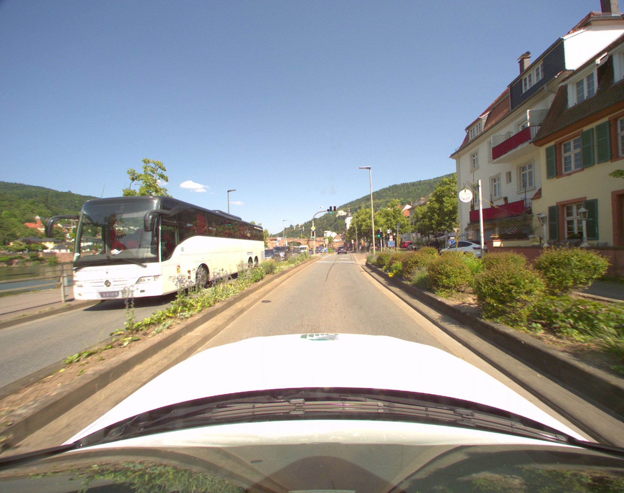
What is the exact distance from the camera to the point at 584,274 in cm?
442

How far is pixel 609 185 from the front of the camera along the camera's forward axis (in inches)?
400

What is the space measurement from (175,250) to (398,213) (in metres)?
43.3

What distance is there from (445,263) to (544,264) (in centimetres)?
176

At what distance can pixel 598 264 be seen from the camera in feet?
14.1

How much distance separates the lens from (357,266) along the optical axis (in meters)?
16.4

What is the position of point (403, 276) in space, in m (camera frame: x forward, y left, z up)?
(7.02, -2.61, -0.94)

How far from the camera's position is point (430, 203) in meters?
39.3

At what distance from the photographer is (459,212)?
81.5 ft

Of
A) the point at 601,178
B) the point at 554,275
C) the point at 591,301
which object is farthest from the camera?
the point at 601,178

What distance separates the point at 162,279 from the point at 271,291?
3.19 metres

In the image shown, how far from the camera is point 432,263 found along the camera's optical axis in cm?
591

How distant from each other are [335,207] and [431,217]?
22271 mm

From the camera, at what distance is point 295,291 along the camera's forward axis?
7.95m

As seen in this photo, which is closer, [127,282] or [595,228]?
[127,282]

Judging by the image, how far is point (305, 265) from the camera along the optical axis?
17.0m

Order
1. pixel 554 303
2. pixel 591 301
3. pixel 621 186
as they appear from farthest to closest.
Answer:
pixel 621 186 → pixel 554 303 → pixel 591 301

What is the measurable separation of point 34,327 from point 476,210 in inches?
922

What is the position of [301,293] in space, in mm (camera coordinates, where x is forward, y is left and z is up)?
(7557, 491, -1546)

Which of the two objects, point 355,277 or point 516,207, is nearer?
point 355,277

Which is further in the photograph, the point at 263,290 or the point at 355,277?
the point at 355,277

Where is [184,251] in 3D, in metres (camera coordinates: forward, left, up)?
(7.97, 4.51, -0.23)

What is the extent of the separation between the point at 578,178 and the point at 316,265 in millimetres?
14859
